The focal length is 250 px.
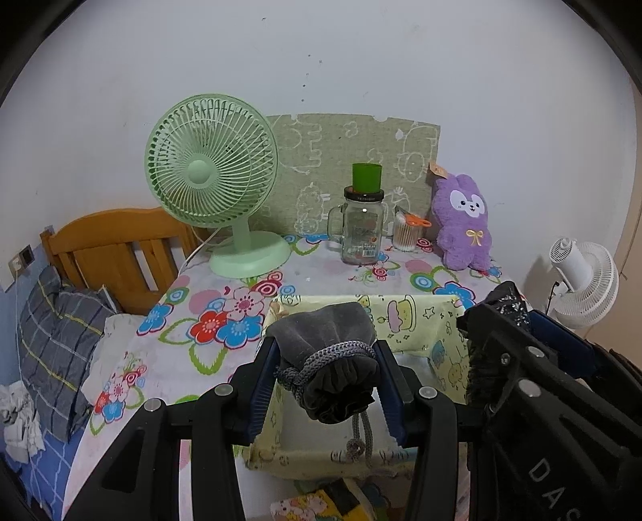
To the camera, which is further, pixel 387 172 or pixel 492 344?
pixel 387 172

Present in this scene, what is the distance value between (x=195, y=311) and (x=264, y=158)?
0.851 feet

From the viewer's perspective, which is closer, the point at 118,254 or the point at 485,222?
the point at 485,222

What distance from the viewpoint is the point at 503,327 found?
8.1 cm

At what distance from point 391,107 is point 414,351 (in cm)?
47.0

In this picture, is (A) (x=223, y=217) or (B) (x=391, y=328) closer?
(B) (x=391, y=328)

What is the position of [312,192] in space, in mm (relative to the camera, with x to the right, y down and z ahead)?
(-25, -196, 532)

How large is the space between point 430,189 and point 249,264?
43.5 cm

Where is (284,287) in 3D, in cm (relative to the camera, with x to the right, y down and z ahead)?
(-6.6, 1.3, 41.3)

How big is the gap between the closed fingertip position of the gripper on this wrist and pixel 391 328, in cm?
14.0

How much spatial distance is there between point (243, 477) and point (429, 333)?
0.815 ft

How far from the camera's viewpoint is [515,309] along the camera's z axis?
96mm

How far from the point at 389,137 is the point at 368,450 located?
537 millimetres

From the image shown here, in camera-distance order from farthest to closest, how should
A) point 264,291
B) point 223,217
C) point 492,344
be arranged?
point 264,291
point 223,217
point 492,344

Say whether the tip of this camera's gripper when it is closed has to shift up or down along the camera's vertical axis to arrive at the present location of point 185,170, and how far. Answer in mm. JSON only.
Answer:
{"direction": "up", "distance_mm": 185}

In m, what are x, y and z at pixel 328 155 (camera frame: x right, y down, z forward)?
(0.009, -0.268, 0.482)

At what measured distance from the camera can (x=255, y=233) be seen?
21.12 inches

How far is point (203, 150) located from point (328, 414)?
0.329m

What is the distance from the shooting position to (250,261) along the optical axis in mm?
446

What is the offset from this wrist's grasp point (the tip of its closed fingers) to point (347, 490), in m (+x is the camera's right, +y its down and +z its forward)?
(0.018, 0.121, 0.003)

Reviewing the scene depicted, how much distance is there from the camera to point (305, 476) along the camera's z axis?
0.492 ft

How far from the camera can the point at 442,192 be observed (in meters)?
0.457

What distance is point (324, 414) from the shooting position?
0.097 meters

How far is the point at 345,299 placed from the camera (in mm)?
235

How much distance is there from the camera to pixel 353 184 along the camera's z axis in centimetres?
40.1

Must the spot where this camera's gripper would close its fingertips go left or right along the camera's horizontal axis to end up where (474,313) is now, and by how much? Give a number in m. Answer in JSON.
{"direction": "right", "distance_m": 0.072}

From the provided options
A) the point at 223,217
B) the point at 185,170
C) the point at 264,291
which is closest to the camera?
the point at 185,170
